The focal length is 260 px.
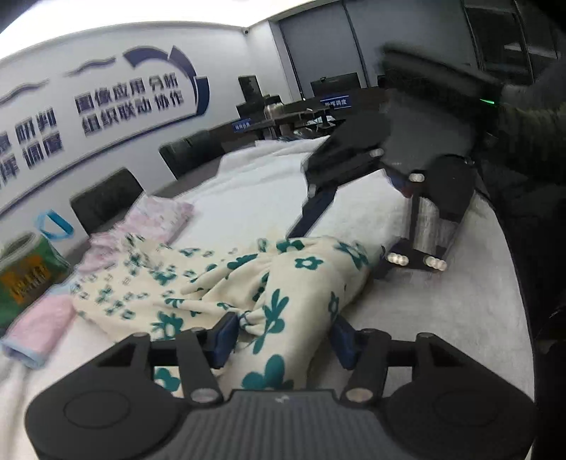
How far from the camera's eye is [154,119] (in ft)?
8.033

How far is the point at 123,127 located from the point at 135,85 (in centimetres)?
55.9

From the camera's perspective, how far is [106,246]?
433 mm

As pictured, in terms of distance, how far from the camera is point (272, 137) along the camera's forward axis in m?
0.880

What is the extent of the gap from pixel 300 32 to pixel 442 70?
4626 mm

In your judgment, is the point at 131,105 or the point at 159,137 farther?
the point at 159,137

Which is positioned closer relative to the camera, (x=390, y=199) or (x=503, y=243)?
(x=503, y=243)

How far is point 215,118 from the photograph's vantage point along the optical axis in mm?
3180

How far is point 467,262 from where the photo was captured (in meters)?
0.177

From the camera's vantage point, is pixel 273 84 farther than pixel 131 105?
Yes

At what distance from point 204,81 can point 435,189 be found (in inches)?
149.97

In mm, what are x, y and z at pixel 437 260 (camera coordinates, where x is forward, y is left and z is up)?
(148, -100, -3)

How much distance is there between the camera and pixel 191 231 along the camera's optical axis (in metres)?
0.410

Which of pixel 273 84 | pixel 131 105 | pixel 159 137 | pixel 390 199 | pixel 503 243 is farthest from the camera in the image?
pixel 273 84

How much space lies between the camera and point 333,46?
10.149ft

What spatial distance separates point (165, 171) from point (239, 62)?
7.621 feet

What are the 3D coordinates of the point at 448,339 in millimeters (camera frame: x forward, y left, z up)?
(131, -100, -50)

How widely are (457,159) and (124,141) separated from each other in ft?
9.634

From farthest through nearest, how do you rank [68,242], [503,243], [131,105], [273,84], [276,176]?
[273,84] → [131,105] → [68,242] → [276,176] → [503,243]

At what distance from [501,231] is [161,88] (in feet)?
11.169

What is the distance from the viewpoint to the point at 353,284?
0.165 meters

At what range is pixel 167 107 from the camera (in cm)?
254.5

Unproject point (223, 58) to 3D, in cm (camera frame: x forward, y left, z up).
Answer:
(307.5, 89.5, 298.7)
